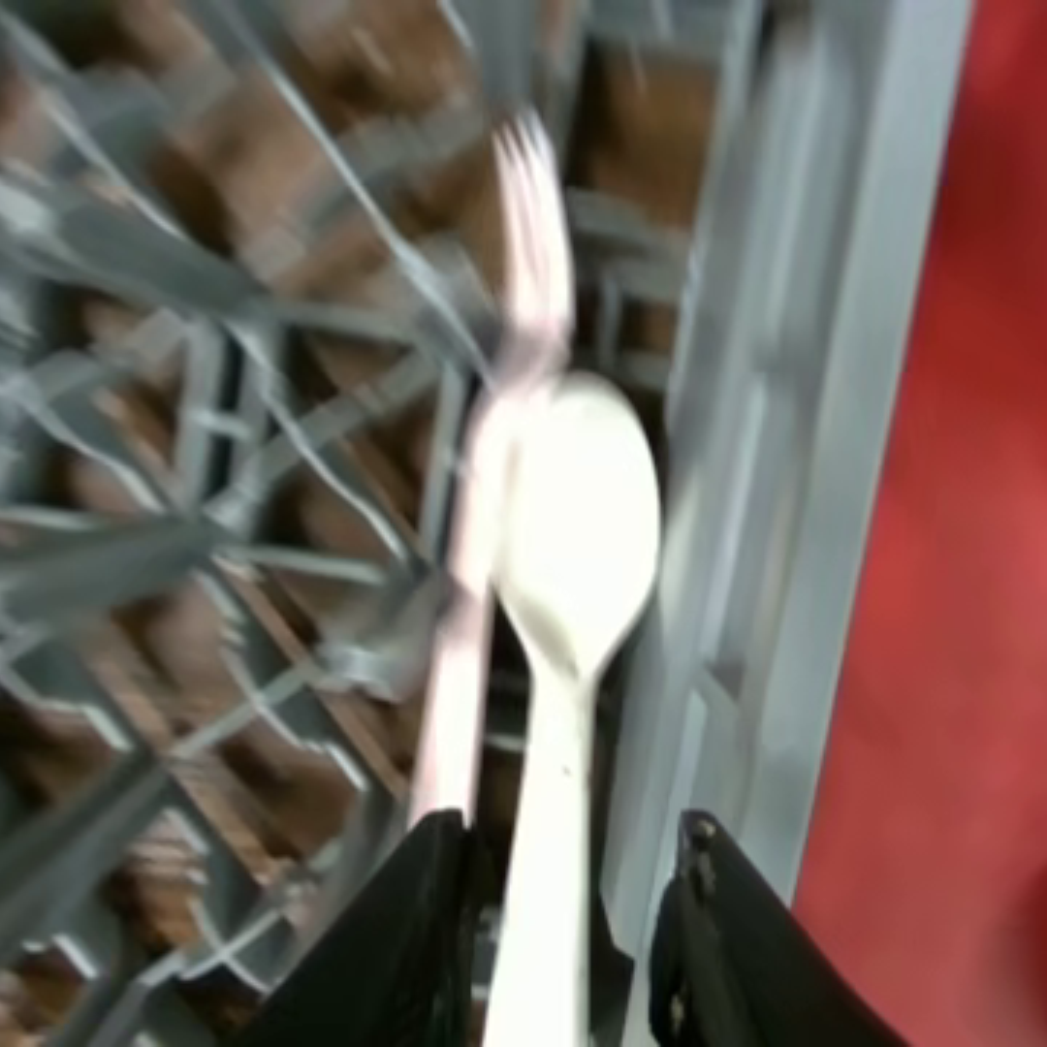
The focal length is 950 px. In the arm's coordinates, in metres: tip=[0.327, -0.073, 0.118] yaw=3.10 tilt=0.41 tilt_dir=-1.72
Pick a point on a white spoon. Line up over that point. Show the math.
White spoon: pixel (580, 556)
Spot straight below the gripper: (551, 676)
Error right in the image ~ 0.006 m
Error up in the image ~ 0.023 m
Image right, in the arm's axes = (cos(yaw), sin(yaw)) = (cos(3.10), sin(3.10)) = (-0.999, 0.042)
Image up, in the arm's axes = (-sin(yaw), cos(yaw)) = (-0.042, -0.999)
Move = error right * image right + error up * image up = 0.006 * (-0.999, 0.042) + 0.023 * (-0.042, -0.999) = (-0.007, -0.023) m
Target = tip + move = (0.327, -0.073) + (-0.007, -0.023) = (0.320, -0.096) m
Distance to move = sqrt((-0.007)**2 + (-0.023)**2) = 0.024 m
Lined up to begin with (within 0.02 m)? 0.024 >= 0.02, so no
